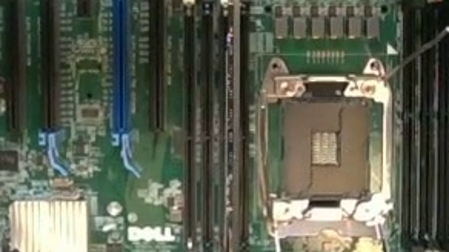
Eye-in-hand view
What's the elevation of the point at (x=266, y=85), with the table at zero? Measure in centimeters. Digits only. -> 0.0
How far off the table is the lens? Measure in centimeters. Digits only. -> 35.1
